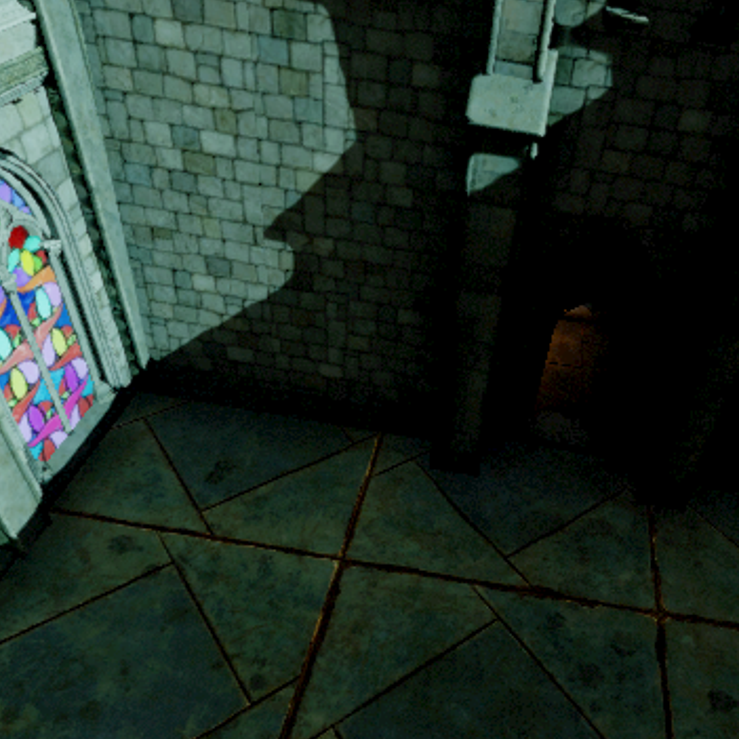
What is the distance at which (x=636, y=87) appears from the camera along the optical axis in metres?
7.23

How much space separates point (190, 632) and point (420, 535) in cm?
305

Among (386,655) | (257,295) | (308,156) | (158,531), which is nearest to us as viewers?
(386,655)

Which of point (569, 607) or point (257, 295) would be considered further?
point (257, 295)

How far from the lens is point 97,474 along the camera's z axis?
33.7ft

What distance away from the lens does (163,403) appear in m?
11.3

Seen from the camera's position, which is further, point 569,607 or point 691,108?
point 569,607

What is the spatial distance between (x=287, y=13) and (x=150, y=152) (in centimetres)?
263

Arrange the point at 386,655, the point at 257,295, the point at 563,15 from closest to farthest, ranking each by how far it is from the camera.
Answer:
the point at 563,15 → the point at 386,655 → the point at 257,295

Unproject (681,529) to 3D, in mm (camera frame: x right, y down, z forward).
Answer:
(4642, 2382, 9306)

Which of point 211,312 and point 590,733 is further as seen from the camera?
point 211,312

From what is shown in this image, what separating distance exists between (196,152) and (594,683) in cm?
824

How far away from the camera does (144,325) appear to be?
11.1m

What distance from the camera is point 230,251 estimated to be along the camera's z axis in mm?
9893

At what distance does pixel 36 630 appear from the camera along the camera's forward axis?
27.9 ft

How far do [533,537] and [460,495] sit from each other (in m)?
1.26

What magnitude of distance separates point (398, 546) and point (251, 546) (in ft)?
6.36

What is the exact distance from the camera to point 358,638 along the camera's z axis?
825 cm

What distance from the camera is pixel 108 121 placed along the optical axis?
9215 mm

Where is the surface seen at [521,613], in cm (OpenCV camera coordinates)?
(199, 316, 841)

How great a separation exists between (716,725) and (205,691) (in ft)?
19.4

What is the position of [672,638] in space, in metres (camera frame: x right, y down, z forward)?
(3.91, 3.48, 8.05)

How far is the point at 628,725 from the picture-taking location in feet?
24.0
